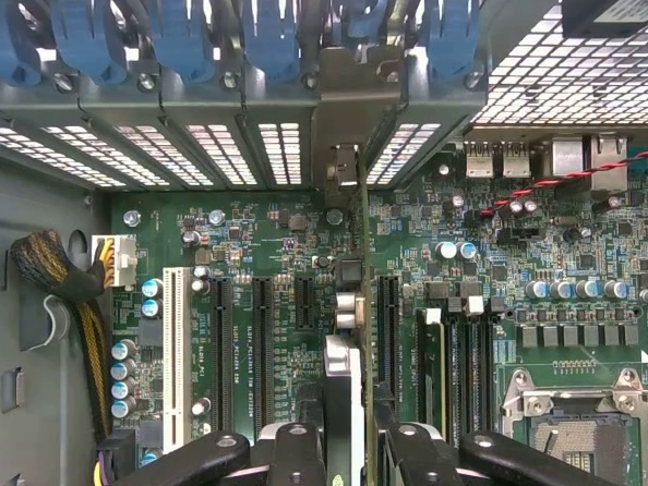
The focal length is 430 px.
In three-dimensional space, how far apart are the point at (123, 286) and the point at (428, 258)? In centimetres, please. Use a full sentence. The direct distance between the point at (123, 286) and the point at (428, 258) works out to 14.8 centimetres.
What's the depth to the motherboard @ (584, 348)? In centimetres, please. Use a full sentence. The estimated depth of the motherboard @ (584, 348) from the camera is 21.7 centimetres.
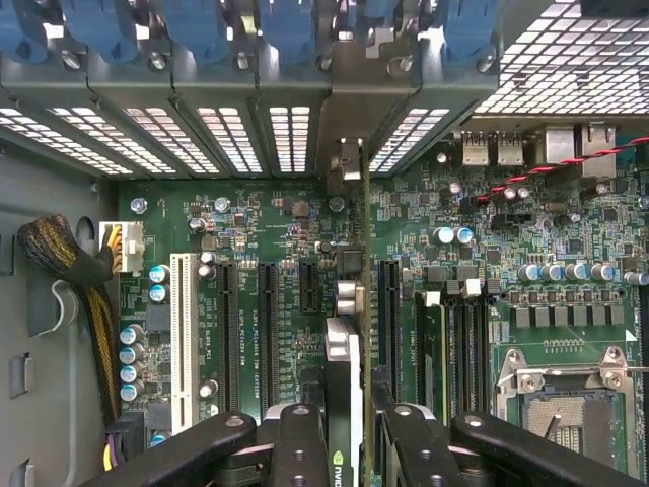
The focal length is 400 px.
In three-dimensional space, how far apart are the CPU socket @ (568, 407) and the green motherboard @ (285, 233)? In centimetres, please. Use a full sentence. The direct distance between the CPU socket @ (568, 407) and the green motherboard @ (285, 233) works out to 17.7 centimetres.
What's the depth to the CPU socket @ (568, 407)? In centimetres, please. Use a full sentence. The estimated depth of the CPU socket @ (568, 407) from the camera is 21.1 centimetres.
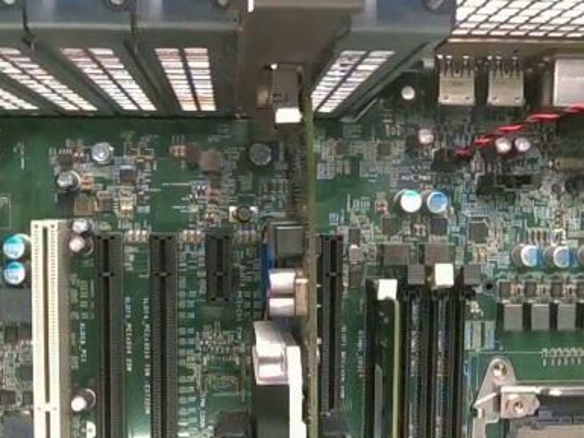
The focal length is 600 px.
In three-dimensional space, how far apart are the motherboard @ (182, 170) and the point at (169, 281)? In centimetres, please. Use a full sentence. The direct distance between the motherboard @ (182, 170) and the point at (169, 281) works out to 4.2 centimetres.
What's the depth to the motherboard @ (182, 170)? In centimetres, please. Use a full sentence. The estimated depth of the motherboard @ (182, 170) from the camera is 22.1 centimetres.
